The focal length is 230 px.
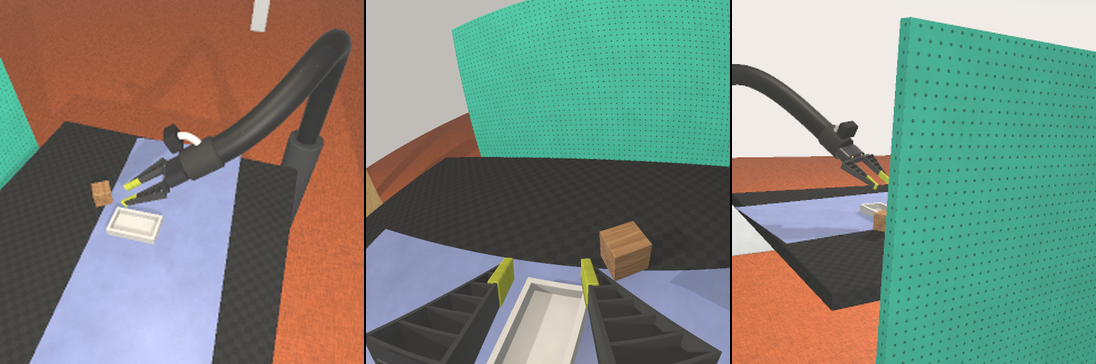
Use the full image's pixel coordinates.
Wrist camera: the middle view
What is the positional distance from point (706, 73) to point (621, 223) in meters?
0.418

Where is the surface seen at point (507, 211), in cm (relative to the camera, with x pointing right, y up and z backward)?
(-6.3, -4.6, -34.5)

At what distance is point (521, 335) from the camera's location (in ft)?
0.554

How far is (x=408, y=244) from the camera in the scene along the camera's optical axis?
30.8 cm

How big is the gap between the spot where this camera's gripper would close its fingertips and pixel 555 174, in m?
0.297

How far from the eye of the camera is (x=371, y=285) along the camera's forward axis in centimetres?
23.6

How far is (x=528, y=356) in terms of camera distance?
15.0 centimetres

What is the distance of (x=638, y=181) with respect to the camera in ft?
1.163

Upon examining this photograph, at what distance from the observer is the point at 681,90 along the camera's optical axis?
1.432ft

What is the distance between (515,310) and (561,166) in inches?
12.31

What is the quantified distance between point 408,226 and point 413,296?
0.170 m

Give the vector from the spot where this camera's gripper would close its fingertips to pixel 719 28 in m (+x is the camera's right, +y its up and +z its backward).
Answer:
(0.371, 0.401, -0.182)

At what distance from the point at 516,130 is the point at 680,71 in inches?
19.22

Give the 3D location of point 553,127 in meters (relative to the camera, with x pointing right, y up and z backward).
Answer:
(0.013, 0.153, -0.631)

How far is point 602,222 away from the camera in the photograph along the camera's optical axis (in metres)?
0.286

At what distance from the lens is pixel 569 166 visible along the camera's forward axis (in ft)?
1.457

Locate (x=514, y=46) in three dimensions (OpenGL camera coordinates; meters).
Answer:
(-0.098, 0.368, -0.544)

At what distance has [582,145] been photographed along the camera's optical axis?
62.2 centimetres

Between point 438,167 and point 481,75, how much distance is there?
0.306m

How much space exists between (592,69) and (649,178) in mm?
313
